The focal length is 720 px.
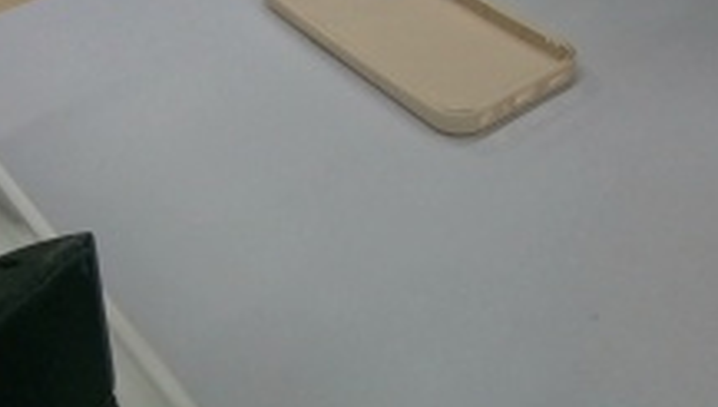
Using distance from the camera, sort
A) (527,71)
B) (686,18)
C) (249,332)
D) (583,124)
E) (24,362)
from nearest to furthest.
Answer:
1. (24,362)
2. (249,332)
3. (583,124)
4. (527,71)
5. (686,18)

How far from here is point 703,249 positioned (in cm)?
25.0

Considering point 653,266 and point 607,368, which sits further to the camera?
point 653,266

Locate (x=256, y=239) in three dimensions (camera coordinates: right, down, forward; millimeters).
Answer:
(-38, 14, 270)

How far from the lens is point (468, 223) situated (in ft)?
0.880

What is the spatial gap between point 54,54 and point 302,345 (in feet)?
0.758

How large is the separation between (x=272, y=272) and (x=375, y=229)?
41 millimetres

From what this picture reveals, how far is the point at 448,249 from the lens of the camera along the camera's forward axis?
0.850 feet

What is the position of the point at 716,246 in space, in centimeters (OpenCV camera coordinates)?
(12.9, 1.5, 25.0)

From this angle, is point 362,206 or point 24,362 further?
point 362,206

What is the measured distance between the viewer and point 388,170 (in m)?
0.293

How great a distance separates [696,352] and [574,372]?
4.0 cm

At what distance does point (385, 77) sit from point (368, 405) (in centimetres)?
16.2

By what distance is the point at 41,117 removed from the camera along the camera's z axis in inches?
13.21

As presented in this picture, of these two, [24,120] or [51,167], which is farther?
[24,120]

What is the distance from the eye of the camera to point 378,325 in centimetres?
23.8

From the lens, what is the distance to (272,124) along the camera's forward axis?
1.049ft

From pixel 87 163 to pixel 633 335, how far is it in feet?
0.742

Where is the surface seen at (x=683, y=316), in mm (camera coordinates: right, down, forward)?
(107, 37, 231)

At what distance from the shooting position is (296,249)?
0.265m

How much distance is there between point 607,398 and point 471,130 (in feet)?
0.431

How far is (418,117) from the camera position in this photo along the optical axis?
316 mm

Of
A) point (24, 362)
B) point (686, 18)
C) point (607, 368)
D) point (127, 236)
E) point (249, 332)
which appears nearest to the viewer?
point (24, 362)
